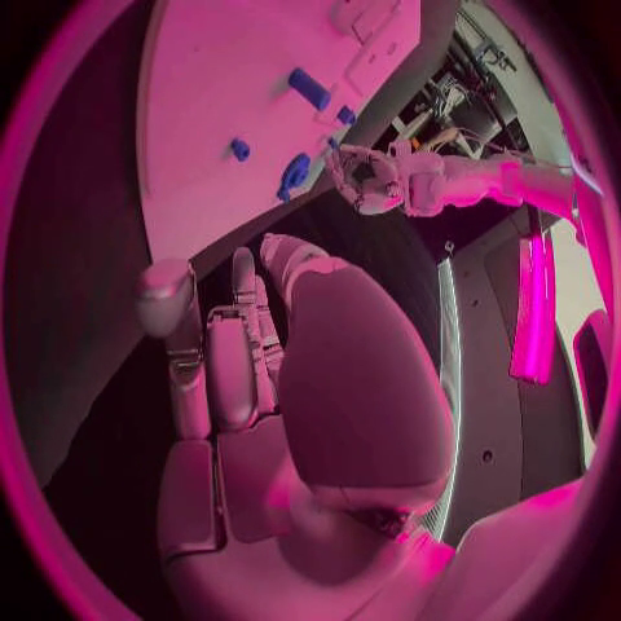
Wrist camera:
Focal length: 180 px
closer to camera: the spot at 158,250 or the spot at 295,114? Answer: spot at 158,250
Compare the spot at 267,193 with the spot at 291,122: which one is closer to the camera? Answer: spot at 291,122
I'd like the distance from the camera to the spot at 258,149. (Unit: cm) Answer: 15.8
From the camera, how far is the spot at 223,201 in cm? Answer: 17.8
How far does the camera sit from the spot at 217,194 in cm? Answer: 16.1
